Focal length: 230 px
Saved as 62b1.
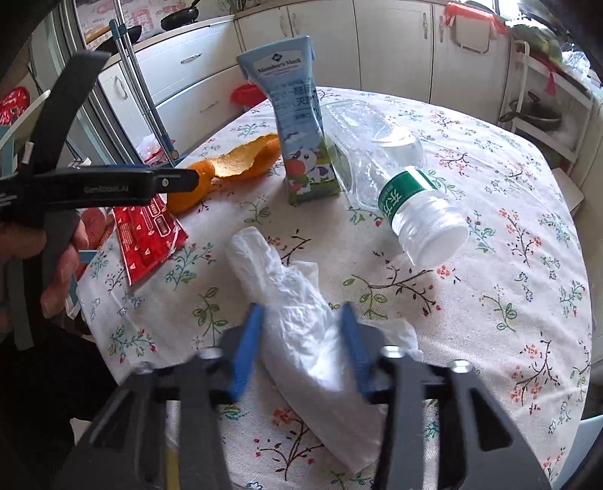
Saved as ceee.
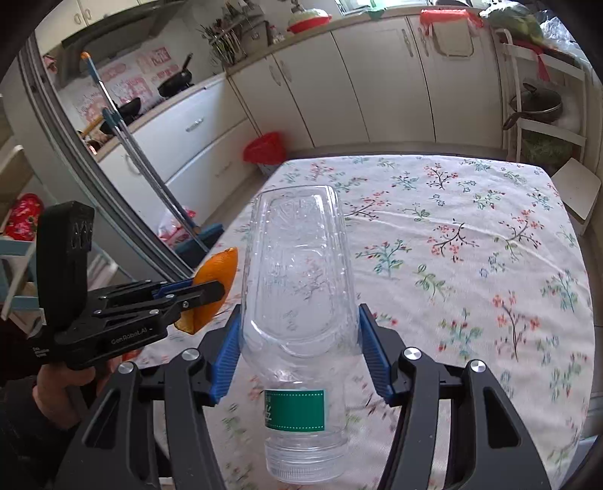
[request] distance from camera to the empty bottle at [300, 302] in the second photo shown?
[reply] 0.102 metres
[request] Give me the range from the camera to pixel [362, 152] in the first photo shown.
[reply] 0.137 metres
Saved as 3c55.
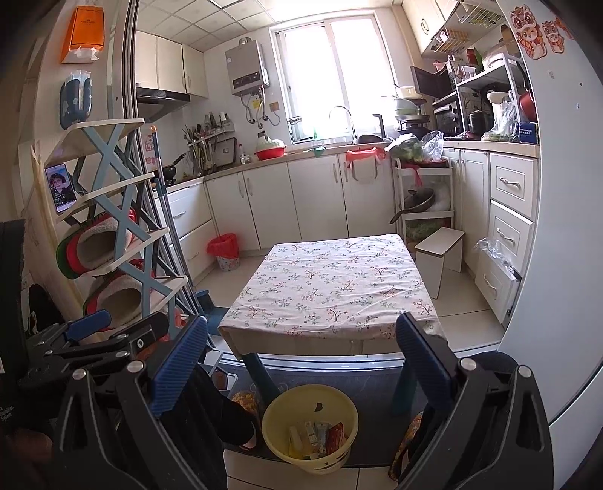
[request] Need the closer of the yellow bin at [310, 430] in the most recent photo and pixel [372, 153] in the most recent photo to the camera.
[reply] The yellow bin at [310, 430] in the most recent photo
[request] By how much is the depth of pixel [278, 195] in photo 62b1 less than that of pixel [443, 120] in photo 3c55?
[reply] 1.160 metres
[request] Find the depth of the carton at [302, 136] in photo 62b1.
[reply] 0.135 metres
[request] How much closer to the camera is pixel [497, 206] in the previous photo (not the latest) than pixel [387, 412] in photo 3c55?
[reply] 0.396 metres
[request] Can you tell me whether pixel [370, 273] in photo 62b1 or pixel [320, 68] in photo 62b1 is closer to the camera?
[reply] Pixel [370, 273] in photo 62b1
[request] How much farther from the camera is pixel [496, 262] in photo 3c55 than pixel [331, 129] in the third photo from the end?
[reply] 0.561 metres
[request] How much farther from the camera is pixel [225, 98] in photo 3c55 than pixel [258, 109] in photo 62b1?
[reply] 1.536 metres
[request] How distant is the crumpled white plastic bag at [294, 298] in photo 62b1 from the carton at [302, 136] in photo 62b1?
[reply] 0.099 metres
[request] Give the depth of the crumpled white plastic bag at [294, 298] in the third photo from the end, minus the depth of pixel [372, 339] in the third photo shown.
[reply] -0.308 metres
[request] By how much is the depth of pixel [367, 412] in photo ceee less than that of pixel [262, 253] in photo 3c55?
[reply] 1.807 metres
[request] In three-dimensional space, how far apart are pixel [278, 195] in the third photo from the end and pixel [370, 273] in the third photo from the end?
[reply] 0.106 metres
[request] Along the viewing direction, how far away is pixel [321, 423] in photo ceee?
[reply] 0.073 metres
